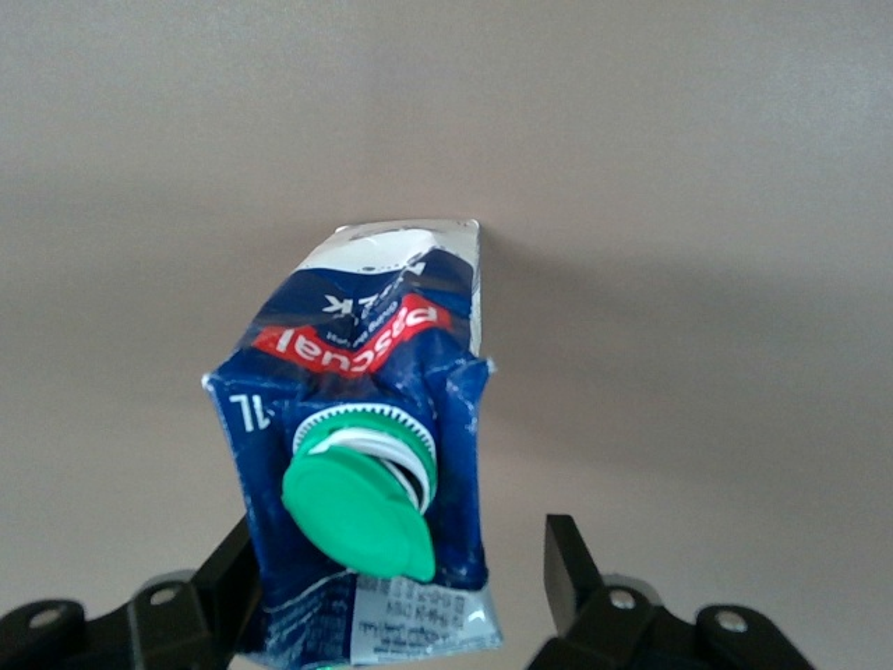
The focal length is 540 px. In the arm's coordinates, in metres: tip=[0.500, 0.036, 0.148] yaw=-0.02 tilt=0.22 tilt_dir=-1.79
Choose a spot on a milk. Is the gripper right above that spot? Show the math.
Milk: at (376, 405)
Spot straight below the gripper: (439, 356)
Offset right in the picture ≈ -0.001 m
Offset up in the picture ≈ 0.064 m, after correcting for the viewing angle (in raw pixels, the point is below the landing spot)
Picture right, in the arm's axes = (cos(yaw), sin(yaw)) = (cos(-0.02), sin(-0.02)) = (1.000, -0.020)
Picture up, in the arm's axes = (-sin(yaw), cos(yaw)) = (0.020, 1.000)
Move = offset right × picture right + offset up × picture up = -0.001 × (1.000, -0.020) + 0.064 × (0.020, 1.000) = (0.000, 0.064) m
New position = tip + move = (0.500, 0.036) + (0.000, 0.064) = (0.500, 0.100) m
Distance to move = √(0.000² + 0.064²) = 0.064 m
Lined up (within 0.02 m)? 0.064 ≥ 0.02, so no
